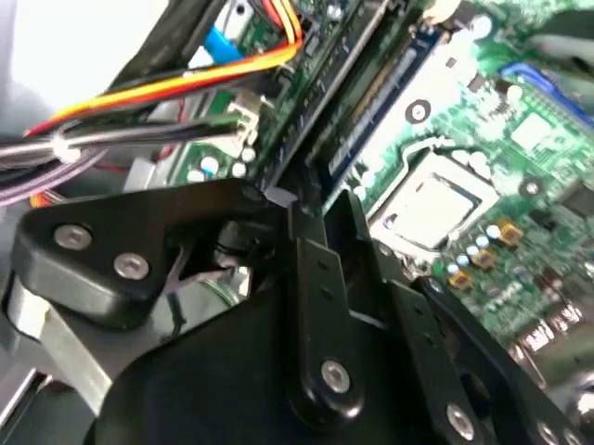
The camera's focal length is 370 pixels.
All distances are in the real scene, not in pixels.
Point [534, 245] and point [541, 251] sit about 0.7 centimetres from each other.
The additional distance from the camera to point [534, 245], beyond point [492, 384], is 11.1 centimetres.
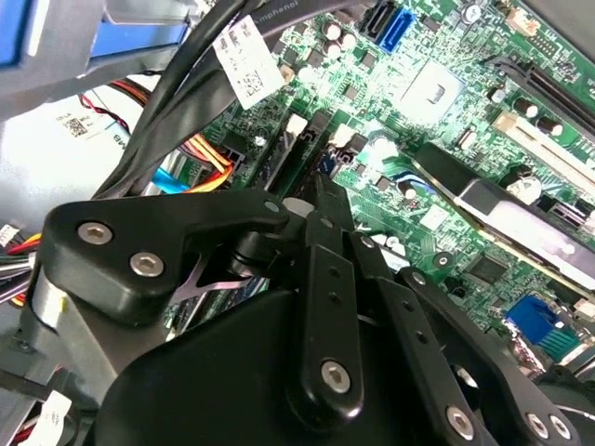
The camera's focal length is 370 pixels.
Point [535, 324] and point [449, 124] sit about 13.8 centimetres from each other.
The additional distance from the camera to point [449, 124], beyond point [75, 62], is 11.8 centimetres.
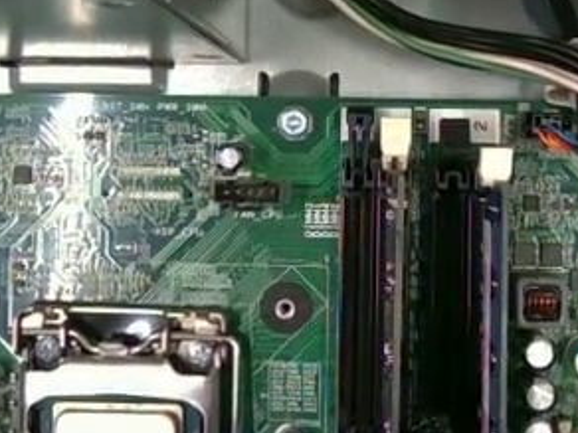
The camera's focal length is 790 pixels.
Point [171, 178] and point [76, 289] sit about 3.5 centimetres from each other.
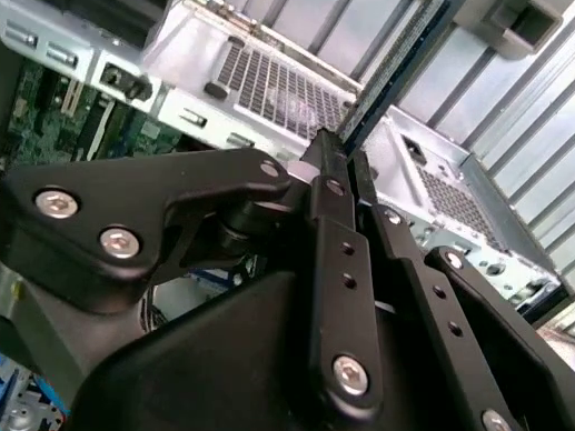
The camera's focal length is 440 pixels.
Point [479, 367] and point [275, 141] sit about 12.9 centimetres from each other.
